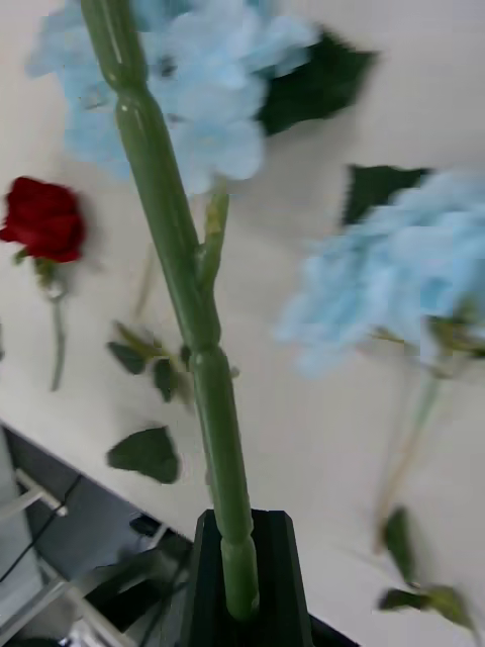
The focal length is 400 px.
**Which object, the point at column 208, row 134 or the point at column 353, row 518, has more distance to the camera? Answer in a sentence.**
The farther one is the point at column 353, row 518.

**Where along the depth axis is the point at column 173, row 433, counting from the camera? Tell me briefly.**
Roughly 44.9 cm.

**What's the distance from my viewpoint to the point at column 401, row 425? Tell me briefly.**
Roughly 28.7 cm from the viewpoint.

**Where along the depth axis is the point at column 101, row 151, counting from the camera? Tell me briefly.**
Estimated at 22.7 cm.

